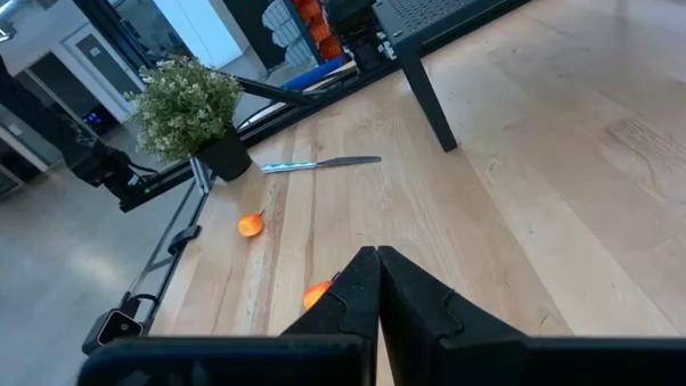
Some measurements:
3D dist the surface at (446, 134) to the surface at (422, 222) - 11.0 cm
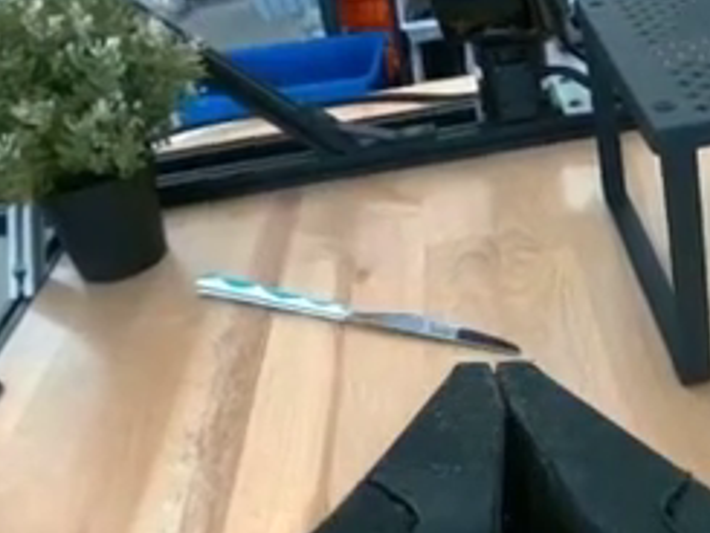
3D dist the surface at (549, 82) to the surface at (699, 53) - 27.9 cm
